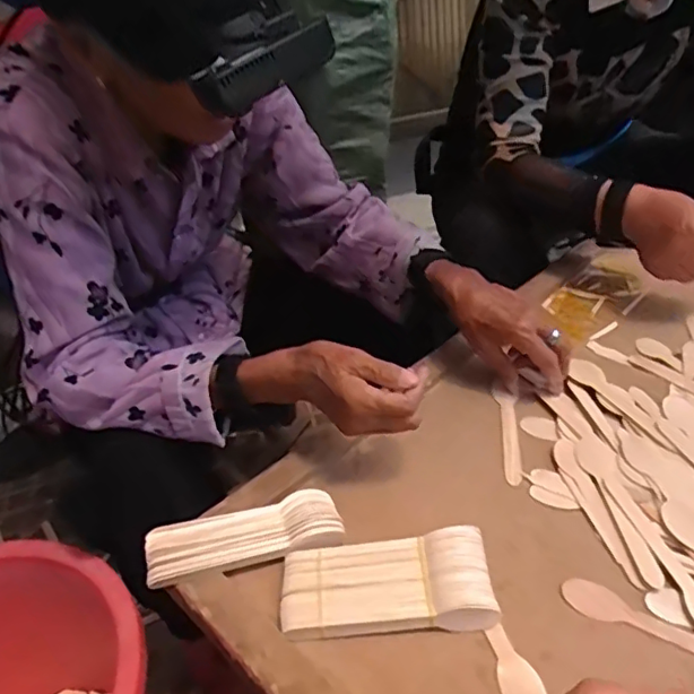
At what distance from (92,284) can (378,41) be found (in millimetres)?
898

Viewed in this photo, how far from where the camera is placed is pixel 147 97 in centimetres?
60.0

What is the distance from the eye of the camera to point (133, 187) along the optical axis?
2.075 ft

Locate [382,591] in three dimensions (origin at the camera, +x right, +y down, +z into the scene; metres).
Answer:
(0.027, 0.182, 0.474)

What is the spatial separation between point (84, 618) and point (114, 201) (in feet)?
1.710

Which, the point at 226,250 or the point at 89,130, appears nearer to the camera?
the point at 89,130

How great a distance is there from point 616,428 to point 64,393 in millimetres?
527

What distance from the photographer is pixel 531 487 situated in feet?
1.843

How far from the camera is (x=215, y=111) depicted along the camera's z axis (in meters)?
0.432

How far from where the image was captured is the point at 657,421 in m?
0.594

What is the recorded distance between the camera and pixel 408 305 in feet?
2.549

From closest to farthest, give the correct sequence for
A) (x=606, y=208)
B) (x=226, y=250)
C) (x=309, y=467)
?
1. (x=309, y=467)
2. (x=606, y=208)
3. (x=226, y=250)

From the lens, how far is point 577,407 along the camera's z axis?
0.639 metres

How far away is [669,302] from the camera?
775 mm

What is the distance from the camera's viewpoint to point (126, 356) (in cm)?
61.2

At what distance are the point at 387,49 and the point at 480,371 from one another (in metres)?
0.831

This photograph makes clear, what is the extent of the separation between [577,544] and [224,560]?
28.3 cm

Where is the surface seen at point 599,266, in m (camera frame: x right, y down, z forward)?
(0.344, -0.110, 0.867)

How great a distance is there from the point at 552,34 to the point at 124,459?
0.771 metres

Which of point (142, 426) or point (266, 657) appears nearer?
point (266, 657)

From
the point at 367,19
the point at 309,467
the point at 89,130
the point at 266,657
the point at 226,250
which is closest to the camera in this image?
the point at 266,657

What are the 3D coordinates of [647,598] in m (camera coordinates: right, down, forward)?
(0.219, 0.184, 0.465)
